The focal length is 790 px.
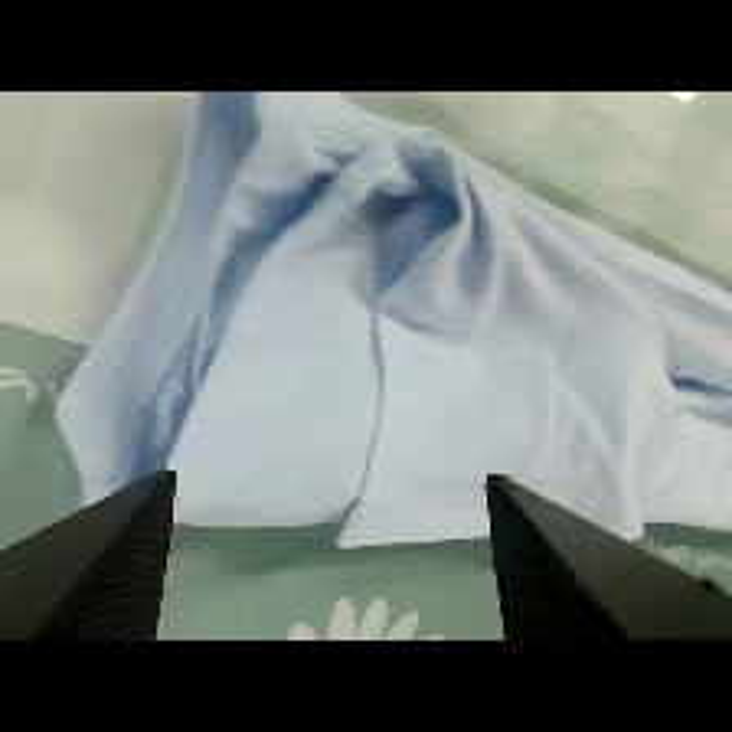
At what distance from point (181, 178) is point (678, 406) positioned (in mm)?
293

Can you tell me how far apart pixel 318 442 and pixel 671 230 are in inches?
8.50

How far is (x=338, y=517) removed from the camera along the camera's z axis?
1.076 feet

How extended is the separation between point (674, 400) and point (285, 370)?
0.231 meters

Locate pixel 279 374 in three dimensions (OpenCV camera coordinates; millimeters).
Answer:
(-24, -2, 303)

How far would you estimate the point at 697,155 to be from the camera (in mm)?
393

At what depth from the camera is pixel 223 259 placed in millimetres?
284

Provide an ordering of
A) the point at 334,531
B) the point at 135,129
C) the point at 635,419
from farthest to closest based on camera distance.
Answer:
the point at 635,419 > the point at 334,531 > the point at 135,129

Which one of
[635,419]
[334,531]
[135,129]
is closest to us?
[135,129]

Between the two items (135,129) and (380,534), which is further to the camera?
(380,534)

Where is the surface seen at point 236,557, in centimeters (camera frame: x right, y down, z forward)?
(-4.1, 7.0, 30.8)

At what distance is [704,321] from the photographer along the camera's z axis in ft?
1.376

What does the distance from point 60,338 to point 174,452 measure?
0.058 m

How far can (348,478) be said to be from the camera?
32.7 centimetres

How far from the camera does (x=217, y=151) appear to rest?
274 millimetres

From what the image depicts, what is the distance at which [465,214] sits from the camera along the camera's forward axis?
1.081 feet

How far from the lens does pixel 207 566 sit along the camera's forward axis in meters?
0.302

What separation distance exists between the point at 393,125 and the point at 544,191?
8.4cm

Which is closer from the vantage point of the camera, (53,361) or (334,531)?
(53,361)

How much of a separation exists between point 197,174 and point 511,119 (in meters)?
0.142

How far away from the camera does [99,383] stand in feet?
0.886

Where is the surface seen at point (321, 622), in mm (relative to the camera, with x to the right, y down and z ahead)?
(-8, 103, 332)
